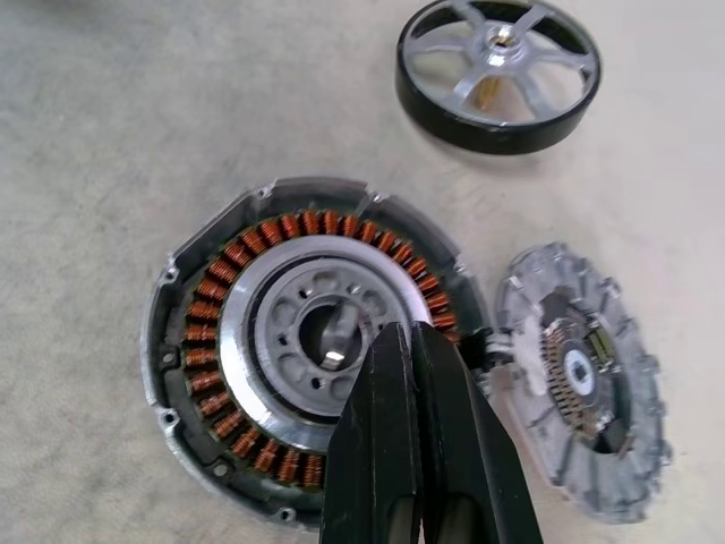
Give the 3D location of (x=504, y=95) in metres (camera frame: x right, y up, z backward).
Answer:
(0.064, 0.076, -0.192)

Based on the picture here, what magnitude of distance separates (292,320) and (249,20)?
127mm

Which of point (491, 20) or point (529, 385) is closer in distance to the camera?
point (529, 385)

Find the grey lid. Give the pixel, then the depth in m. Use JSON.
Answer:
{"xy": [585, 380], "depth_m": 0.144}

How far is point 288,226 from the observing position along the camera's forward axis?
124mm

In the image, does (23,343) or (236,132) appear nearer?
(23,343)

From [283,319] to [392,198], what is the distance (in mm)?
47

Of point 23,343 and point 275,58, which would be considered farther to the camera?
point 275,58

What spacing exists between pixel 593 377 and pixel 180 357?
127 millimetres

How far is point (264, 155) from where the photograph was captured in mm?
154

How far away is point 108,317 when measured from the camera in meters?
0.123

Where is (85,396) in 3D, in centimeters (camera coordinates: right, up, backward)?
(-7.0, -3.2, -11.4)

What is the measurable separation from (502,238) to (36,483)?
160 mm

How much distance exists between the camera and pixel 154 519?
107 millimetres

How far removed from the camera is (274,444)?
0.105 m

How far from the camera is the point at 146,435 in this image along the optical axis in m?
0.114

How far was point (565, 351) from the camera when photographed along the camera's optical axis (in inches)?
5.63

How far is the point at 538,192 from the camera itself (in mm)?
187
